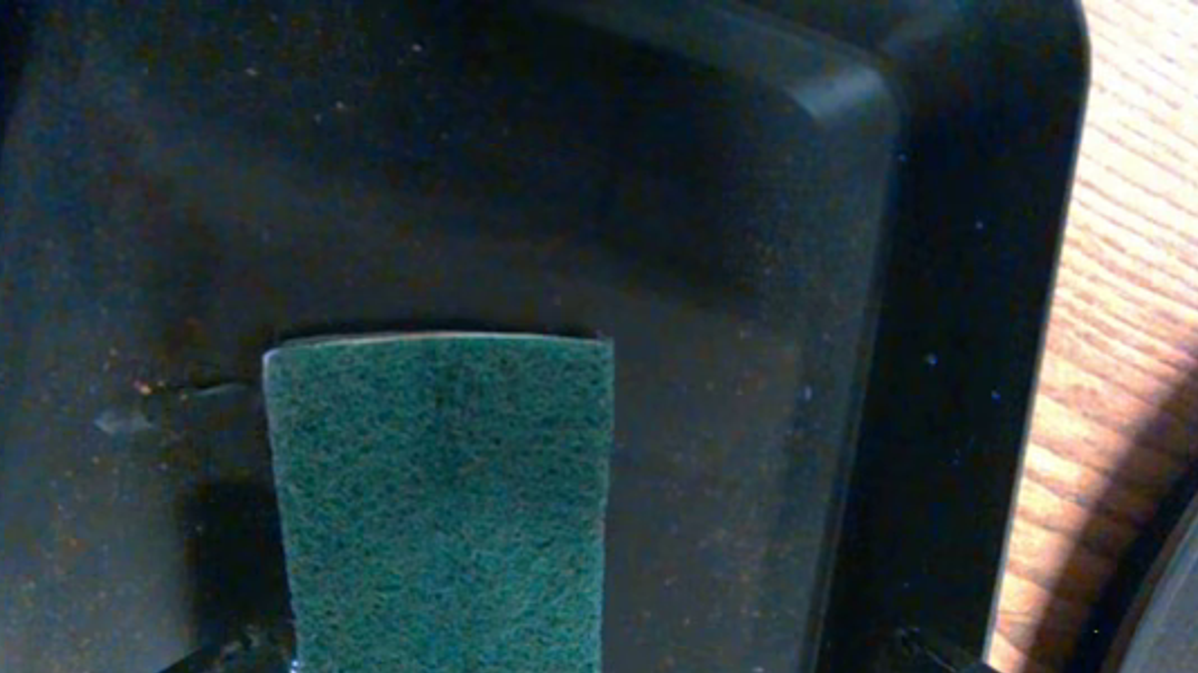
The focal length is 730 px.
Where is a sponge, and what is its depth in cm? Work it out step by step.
Pixel: (443, 559)
Edge pixels: (288, 569), (602, 569)
Apparent span = 602 - 288 = 314 px
True span ≈ 5.7 cm
Distance = focal length × true span / apparent span = 730 × 5.7 / 314 = 13.3 cm
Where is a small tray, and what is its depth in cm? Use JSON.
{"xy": [846, 268], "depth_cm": 16.8}
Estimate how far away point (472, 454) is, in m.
0.130
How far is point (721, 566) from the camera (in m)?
0.162
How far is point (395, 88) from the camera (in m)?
0.139
